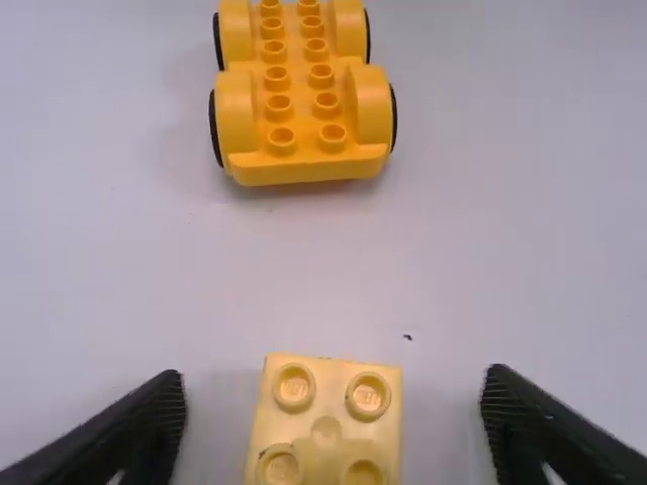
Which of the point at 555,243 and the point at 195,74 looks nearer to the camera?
the point at 555,243

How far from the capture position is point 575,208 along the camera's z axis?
14.5 cm

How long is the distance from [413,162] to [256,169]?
0.208ft

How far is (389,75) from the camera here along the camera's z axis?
0.181 m

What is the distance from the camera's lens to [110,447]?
0.064 metres

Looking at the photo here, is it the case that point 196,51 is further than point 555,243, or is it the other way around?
point 196,51

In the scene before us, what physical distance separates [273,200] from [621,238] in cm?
12.5

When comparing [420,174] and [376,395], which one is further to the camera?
[420,174]

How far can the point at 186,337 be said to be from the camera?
0.371 feet

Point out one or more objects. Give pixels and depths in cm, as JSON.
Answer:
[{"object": "pale yellow block", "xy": [326, 435], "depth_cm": 8.0}]

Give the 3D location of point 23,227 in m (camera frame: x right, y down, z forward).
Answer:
(-0.102, -0.006, 0.129)

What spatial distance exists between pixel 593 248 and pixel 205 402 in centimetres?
13.6

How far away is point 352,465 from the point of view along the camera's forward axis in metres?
0.077

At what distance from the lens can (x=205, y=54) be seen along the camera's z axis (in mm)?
182

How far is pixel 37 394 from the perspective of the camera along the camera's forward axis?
0.338 ft

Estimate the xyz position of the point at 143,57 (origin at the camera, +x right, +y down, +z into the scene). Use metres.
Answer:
(-0.087, -0.087, 0.179)

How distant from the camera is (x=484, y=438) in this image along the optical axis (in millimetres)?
103

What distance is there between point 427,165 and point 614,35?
150 millimetres
